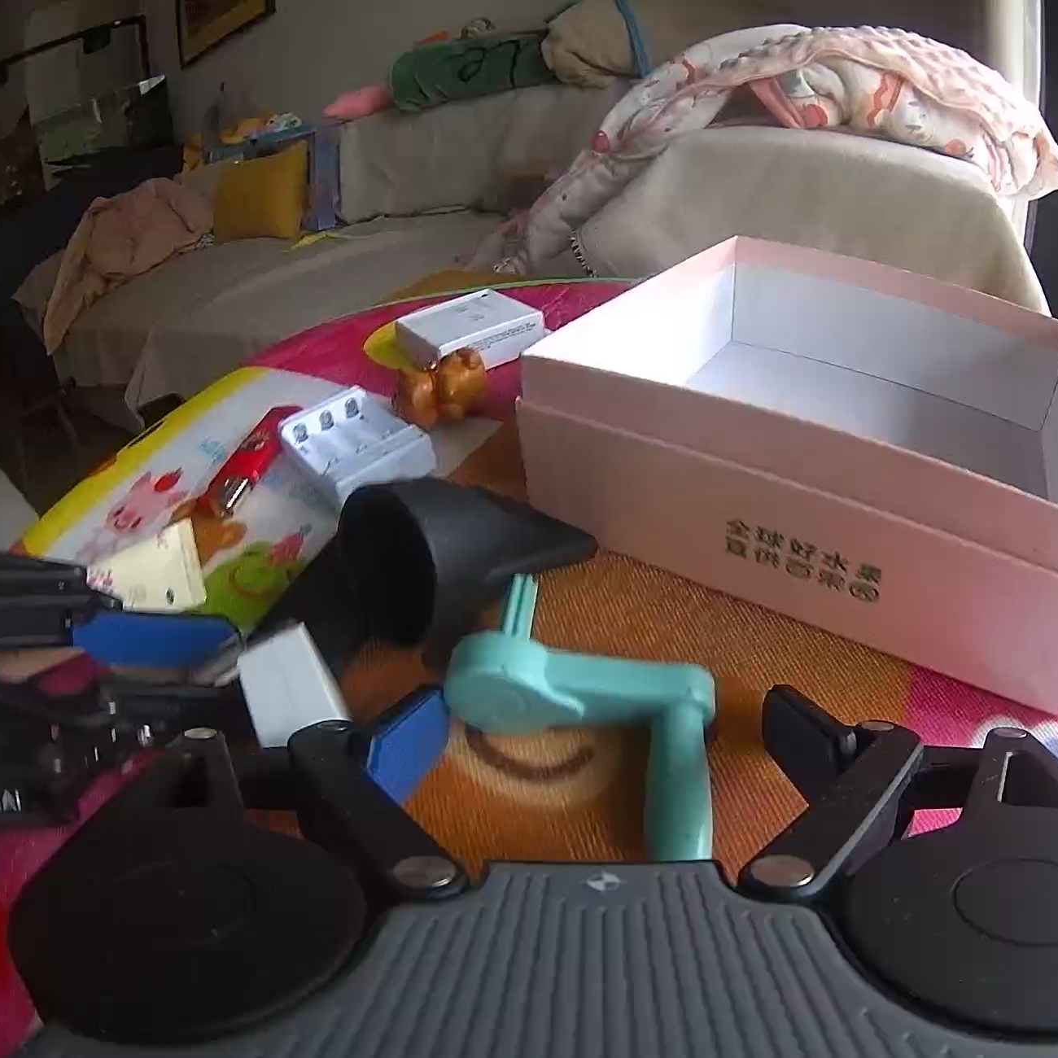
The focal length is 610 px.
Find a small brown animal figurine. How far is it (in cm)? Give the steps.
Location: (443, 395)
Edges: (393, 409), (486, 375)
Span in the image = √((486 − 393)² + (409 − 375)²) = 99 px
Physical span ≈ 4.6 cm
Depth = focal length × physical span / span in the image = 610 × 4.6 / 99 = 28.3 cm
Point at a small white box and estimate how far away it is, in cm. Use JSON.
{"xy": [321, 442], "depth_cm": 26.5}
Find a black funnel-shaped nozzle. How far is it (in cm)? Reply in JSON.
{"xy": [470, 541], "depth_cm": 16.6}
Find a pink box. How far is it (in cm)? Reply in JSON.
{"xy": [886, 456], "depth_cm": 13.8}
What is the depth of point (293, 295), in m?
0.78
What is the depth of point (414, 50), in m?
0.93
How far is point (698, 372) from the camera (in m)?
0.31
